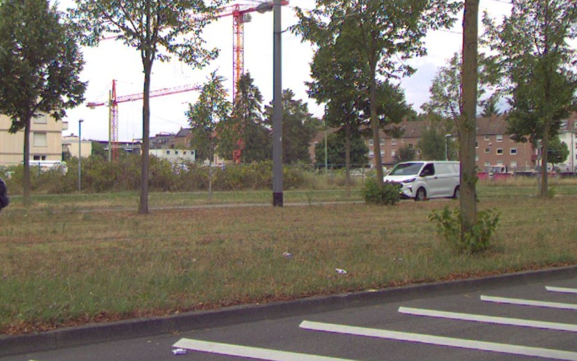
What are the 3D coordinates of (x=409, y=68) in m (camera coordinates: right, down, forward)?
(4.68, -4.29, 26.83)

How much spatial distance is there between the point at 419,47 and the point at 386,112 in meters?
16.2

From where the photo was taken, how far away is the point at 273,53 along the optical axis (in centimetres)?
2189

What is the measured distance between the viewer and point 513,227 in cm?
1423

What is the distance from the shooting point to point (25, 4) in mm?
26622

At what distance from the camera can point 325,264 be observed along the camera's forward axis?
8.16 meters

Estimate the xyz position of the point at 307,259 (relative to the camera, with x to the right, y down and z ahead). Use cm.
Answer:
(21, 98, 867)

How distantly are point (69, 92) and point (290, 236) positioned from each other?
21.3m

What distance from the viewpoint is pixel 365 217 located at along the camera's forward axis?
16.1 meters

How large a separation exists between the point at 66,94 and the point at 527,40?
22034 mm

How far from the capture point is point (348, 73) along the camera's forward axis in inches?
1539

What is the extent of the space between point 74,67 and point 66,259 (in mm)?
23211

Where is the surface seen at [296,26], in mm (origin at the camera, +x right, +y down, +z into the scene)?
(255, -5391, 23929)

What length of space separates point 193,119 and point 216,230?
23194 mm

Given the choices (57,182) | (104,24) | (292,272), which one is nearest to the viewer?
(292,272)

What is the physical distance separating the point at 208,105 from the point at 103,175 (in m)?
11.0

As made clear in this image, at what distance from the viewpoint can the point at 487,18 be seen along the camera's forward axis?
32.8 meters

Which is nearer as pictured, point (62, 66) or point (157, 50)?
point (157, 50)

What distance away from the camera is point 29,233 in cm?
1118

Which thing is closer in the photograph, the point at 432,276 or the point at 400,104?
the point at 432,276

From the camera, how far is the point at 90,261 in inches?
308

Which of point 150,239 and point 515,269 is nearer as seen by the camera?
point 515,269

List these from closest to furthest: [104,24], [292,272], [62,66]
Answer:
[292,272], [104,24], [62,66]
